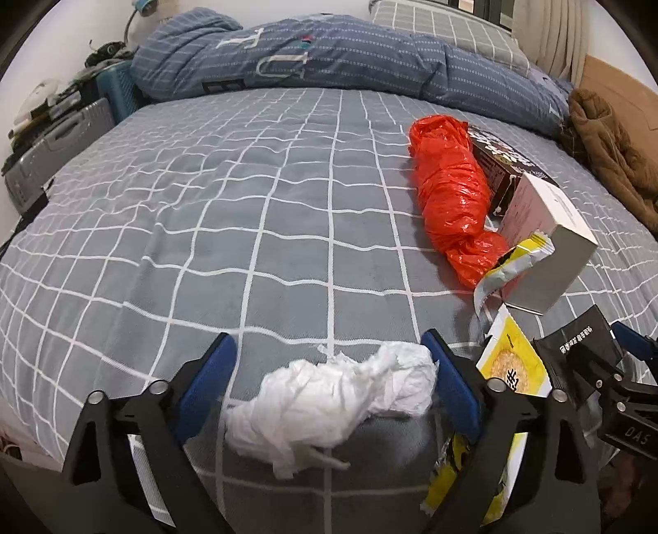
> What's the distance to the spot at (265, 69) from the camera position, in inches? Digits only.
21.4
> Which of these is closer to the viewer: the spot at (441, 387) or the spot at (114, 309)?
spot at (441, 387)
> So how far away from us is the spot at (369, 325) in this picture, in inches? Digits only.
5.1
> For this image, determine the depth of the spot at (309, 334). (in inches) Digits only.
4.9
> Depth of the spot at (336, 450) from the viewer, in inches? Digits only.
3.4
> Is the spot at (254, 433) in excess of 7in from the lens? Write 1 for yes and 0 for no.
0
